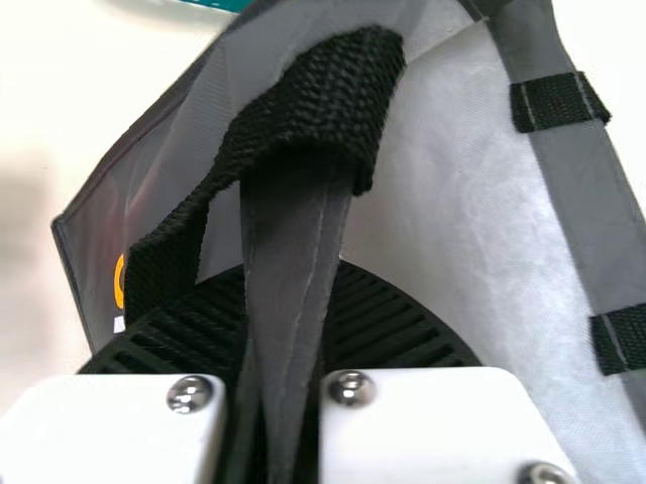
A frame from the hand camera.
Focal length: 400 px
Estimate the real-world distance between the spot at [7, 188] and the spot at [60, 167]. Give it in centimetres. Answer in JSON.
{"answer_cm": 5.0}
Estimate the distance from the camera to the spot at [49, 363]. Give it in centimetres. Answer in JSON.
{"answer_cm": 36.3}
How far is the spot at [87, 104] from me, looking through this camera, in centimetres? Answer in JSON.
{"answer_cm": 44.1}
